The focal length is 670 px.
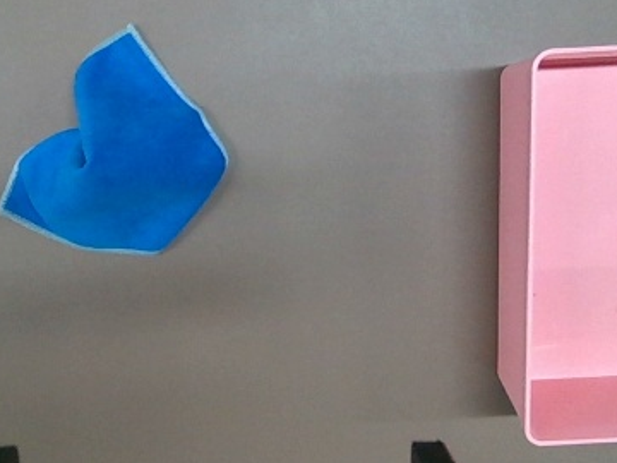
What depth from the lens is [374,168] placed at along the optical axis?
0.614 metres

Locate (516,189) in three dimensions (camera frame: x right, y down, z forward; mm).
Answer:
(174, -36, 568)

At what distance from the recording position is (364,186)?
61.7 cm

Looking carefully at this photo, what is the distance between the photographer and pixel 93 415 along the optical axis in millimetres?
657

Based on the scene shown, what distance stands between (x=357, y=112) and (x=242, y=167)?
4.56 inches

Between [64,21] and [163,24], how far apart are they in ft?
0.294

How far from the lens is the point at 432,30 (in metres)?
0.589

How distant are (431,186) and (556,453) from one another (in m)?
0.304

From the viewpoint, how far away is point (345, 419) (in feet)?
2.193

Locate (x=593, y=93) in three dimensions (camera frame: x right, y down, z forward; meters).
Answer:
(0.254, -0.123, 0.604)

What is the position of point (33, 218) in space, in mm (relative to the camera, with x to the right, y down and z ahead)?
(-258, -12, 606)

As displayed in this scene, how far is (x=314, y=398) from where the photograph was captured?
2.172ft

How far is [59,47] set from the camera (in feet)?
1.898

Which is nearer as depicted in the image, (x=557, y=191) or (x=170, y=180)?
(x=170, y=180)

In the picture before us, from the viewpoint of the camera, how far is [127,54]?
579 mm

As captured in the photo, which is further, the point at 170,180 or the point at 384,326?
the point at 384,326

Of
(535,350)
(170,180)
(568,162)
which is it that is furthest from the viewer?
(535,350)

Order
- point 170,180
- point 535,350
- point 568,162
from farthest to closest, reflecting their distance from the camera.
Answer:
1. point 535,350
2. point 568,162
3. point 170,180

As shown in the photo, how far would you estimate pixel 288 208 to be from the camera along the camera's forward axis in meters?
0.619

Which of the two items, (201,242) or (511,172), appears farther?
(201,242)

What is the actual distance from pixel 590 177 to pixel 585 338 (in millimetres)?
156

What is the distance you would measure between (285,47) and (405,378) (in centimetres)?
33.6

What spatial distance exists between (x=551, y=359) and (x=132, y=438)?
0.420 metres
